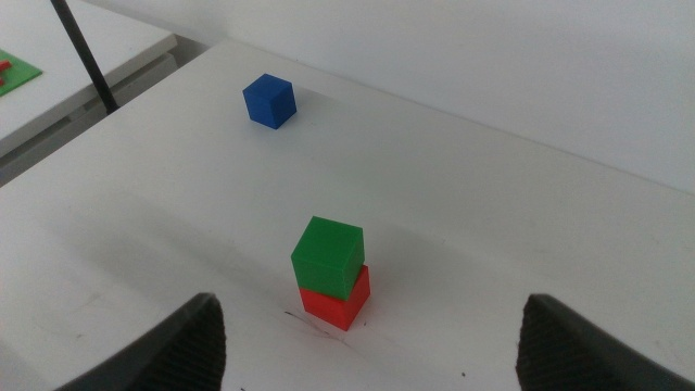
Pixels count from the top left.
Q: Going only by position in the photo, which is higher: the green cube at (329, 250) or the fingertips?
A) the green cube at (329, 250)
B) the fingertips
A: A)
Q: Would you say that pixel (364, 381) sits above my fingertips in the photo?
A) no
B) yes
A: A)
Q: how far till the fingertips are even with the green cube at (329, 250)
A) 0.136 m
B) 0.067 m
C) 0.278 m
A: C)
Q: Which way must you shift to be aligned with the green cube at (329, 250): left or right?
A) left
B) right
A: A)
